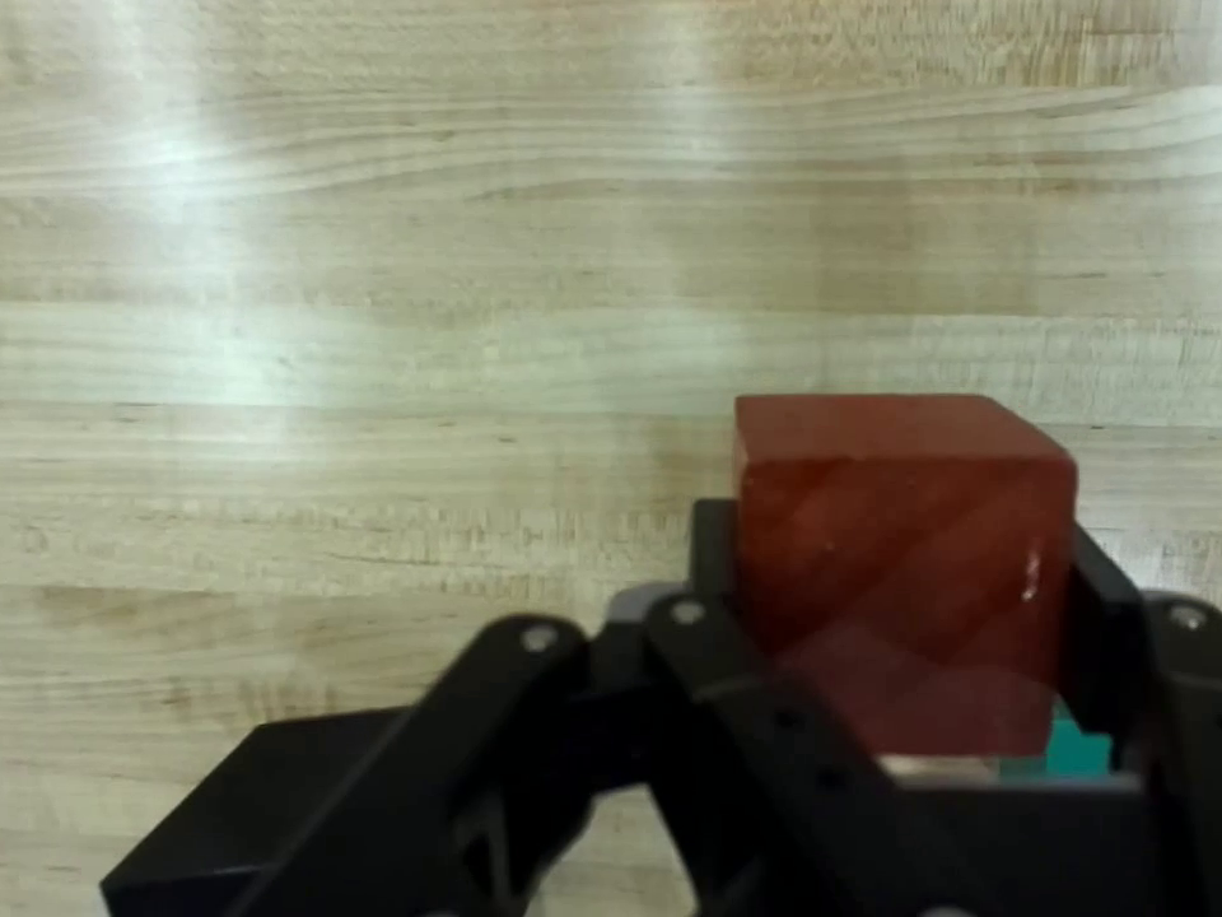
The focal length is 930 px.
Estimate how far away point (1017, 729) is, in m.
0.146
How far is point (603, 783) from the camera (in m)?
0.118
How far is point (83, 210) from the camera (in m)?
0.234
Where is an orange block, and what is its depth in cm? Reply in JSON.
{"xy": [904, 562], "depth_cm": 14.0}
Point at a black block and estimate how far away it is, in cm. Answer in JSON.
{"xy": [269, 791], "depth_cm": 22.5}
